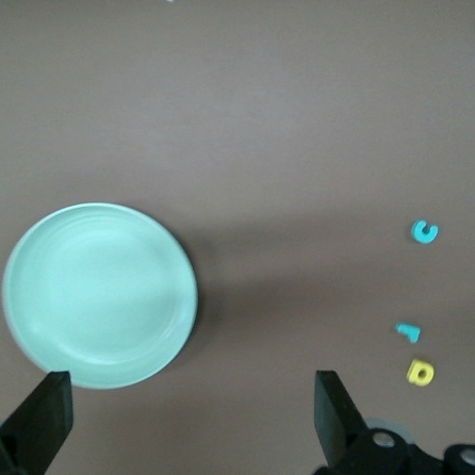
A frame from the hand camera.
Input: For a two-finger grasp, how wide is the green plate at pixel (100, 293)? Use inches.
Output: Somewhere near 7.8 inches.
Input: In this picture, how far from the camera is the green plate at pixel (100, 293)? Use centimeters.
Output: The depth is 44.3 centimeters.
